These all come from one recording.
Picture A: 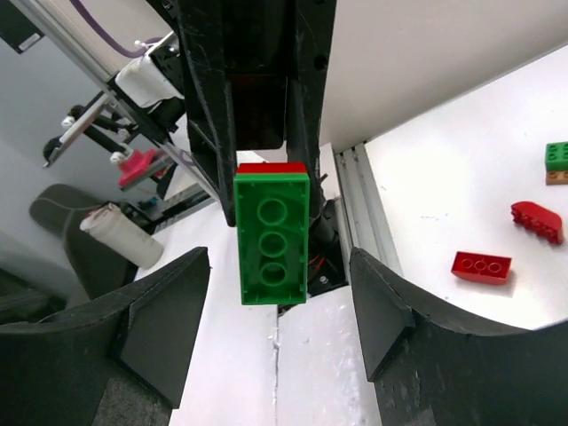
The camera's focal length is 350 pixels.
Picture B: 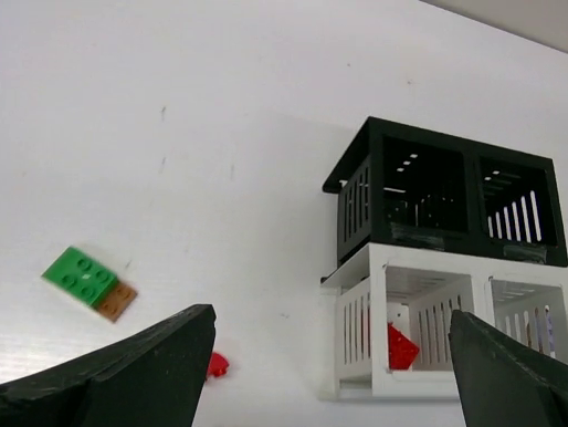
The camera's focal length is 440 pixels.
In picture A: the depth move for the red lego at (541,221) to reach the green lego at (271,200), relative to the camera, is closer
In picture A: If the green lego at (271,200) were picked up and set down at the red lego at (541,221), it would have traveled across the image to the right.
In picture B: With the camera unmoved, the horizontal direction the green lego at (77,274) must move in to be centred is right.
